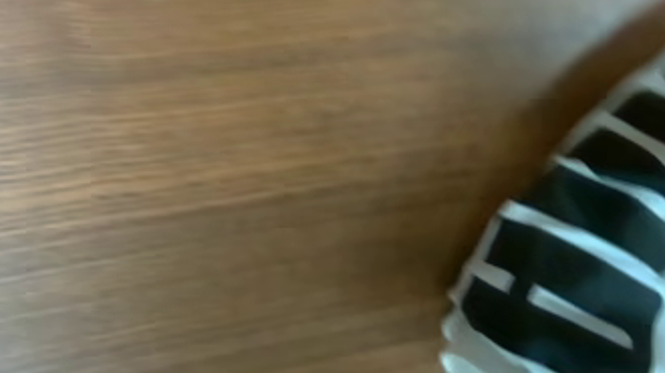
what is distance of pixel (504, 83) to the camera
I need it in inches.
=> 11.4 in.
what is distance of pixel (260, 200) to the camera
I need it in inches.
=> 10.7 in.
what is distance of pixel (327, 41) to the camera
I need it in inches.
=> 10.5 in.
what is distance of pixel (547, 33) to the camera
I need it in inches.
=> 11.5 in.
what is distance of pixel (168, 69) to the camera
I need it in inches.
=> 10.0 in.
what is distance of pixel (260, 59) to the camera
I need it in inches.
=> 10.3 in.
